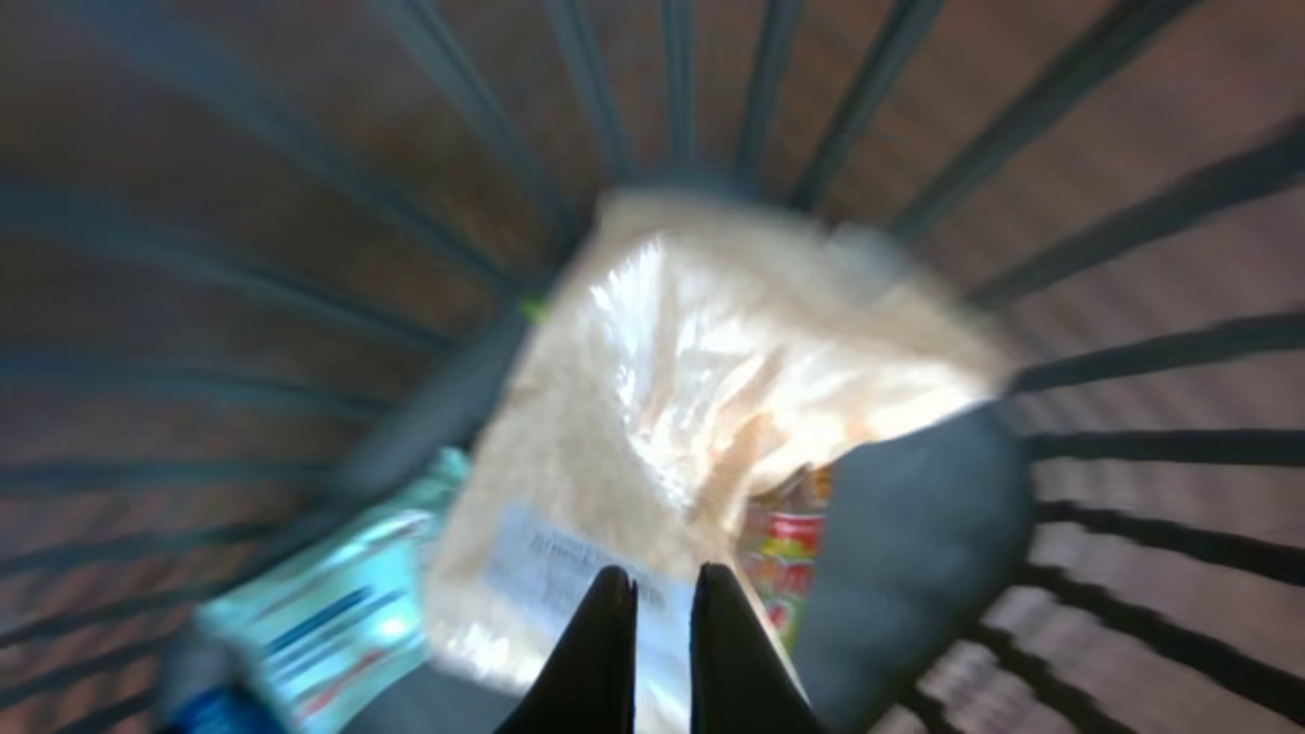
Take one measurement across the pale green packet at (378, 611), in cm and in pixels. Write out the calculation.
True size ≈ 6.7 cm
Opposite edges: (330, 537), (414, 667)
Apparent size = √((414 - 330)² + (667 - 537)²) = 155 px
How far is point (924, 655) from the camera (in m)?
0.27
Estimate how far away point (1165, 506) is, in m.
0.20
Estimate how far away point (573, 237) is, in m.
0.29
